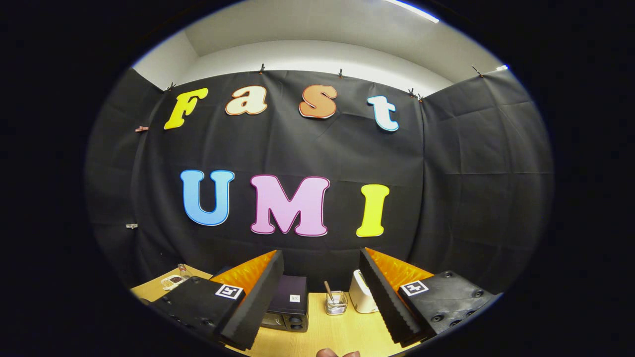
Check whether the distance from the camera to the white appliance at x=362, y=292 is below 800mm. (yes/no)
yes

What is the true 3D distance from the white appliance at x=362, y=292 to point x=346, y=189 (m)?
I'd say 0.490m.

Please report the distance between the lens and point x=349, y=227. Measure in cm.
70.7cm or so.

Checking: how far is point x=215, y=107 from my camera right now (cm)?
63.0cm or so.

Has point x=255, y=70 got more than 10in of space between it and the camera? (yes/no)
yes

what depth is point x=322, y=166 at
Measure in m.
It's roughly 0.706m from the lens.

